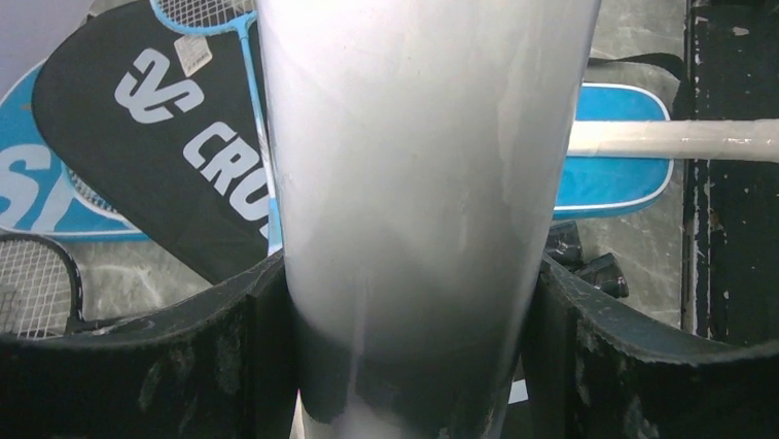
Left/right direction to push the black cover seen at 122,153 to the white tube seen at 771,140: right.
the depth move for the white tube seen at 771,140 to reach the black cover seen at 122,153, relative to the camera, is farther
